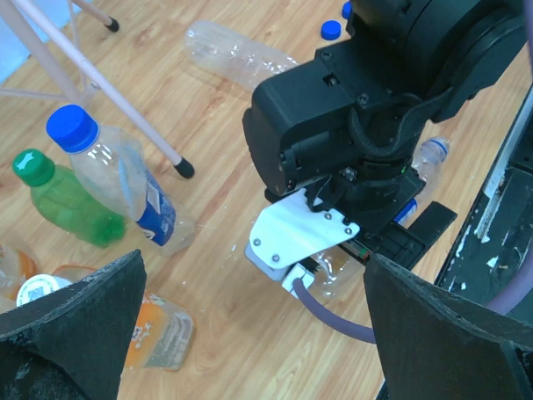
Input: Turning the picture 90 degrees clockwise into portrait, which half would hold the green bottle located at (71, 210), the top or bottom?
Output: top
Input: Suppose we store range-from-camera for the green bottle located at (71, 210) and the blue cap located at (71, 125). Which gets the minimum of the two ranges, the blue cap located at (71, 125) or the green bottle located at (71, 210)?
Output: the blue cap
Input: If the two objects were slid sideways until they lined up along the camera's line of sight, which would block the other from view, the green bottle located at (71, 210) or the blue cap located at (71, 125)?
Output: the blue cap
Input: As the wrist camera sees it, which direction, left or right, brings the gripper toward contact with the green bottle located at (71, 210)?
Output: left
Input: Suppose the blue cap located at (71, 125) gets nudged to the right in the picture; would it end up more centred?
Output: yes
Input: Someone facing the camera is told to glance toward the blue cap located at (71, 125). With 12 o'clock straight ahead, should they glance nearer 9 o'clock or 3 o'clock?
Output: 3 o'clock
